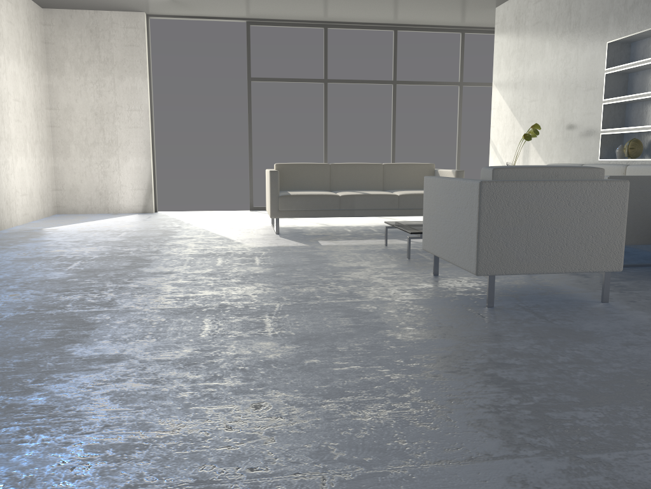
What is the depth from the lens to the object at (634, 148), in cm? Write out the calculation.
Edge pixels: (633, 138), (633, 158)
Actual size across the view ≈ 16.8 cm
Size in pixels = 158 - 138 = 20 px
Focal length ≈ 560 px
Depth = focal length · actual size / size in pixels = 560 · 16.8 / 20 = 470.4 cm
